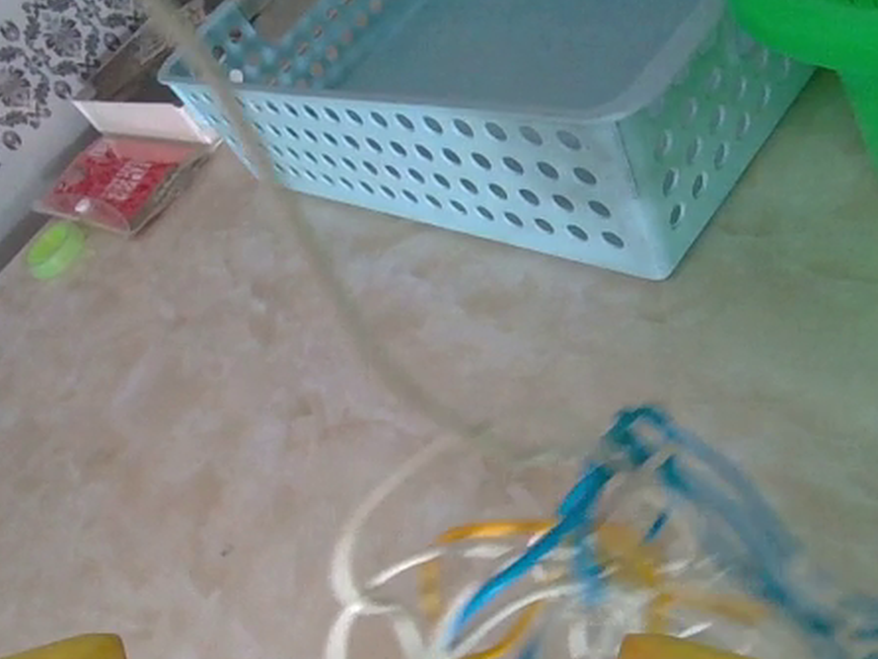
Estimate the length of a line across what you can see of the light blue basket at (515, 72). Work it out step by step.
Real size ≈ 22.4 cm
Edge pixels: (239, 88), (798, 88)
Size in the image = 798 - 239 = 559 px
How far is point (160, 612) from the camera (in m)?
0.30
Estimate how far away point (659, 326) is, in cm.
26.8
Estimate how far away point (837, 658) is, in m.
0.19
